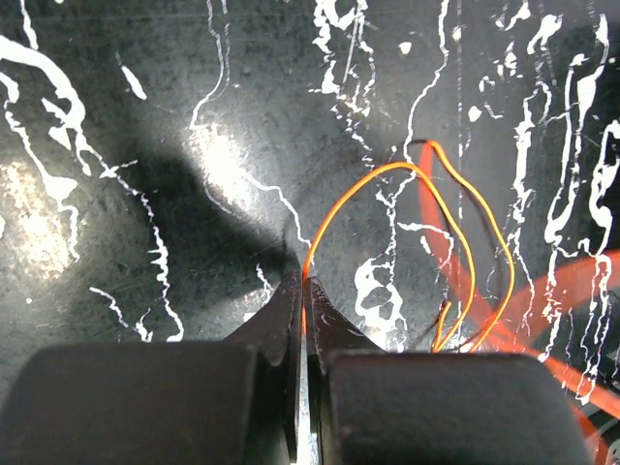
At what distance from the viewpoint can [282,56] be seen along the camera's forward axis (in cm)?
13.1

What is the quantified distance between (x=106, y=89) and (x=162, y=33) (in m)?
0.024

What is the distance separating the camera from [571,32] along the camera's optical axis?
184mm

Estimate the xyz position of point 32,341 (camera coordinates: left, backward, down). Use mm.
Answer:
(93, -125, 35)

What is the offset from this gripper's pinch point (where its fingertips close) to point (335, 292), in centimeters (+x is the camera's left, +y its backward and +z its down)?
(-1.3, -2.2, 0.6)

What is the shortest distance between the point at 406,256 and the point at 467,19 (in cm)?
10.6

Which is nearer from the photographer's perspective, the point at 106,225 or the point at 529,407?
the point at 529,407

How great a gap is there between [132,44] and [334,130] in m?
0.074

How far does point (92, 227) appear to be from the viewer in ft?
0.402

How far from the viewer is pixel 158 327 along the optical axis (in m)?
0.142

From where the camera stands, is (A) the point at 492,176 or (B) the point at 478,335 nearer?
(A) the point at 492,176

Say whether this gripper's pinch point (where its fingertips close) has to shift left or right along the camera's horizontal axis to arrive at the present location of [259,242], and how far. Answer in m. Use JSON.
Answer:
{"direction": "left", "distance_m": 0.019}

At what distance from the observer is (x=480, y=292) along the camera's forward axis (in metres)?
0.213

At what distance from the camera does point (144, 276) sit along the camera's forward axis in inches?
5.28

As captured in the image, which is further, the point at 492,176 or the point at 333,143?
the point at 492,176

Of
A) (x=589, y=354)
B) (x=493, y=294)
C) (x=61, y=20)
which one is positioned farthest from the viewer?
(x=589, y=354)

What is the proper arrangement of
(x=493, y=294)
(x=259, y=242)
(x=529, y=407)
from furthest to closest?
1. (x=493, y=294)
2. (x=259, y=242)
3. (x=529, y=407)

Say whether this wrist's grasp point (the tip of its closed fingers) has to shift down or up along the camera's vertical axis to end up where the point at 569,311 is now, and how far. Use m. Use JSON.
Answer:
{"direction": "down", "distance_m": 0.033}

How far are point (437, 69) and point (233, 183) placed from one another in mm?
99

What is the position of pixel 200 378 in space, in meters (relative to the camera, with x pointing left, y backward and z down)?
(0.010, -0.033, 0.012)

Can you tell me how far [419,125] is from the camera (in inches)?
6.43

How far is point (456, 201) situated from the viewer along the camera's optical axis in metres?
0.185

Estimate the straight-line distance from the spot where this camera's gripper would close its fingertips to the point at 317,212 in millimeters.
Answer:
30

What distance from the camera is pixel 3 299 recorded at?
0.118m

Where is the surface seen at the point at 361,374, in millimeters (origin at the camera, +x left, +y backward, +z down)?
(-5, -34, 12)
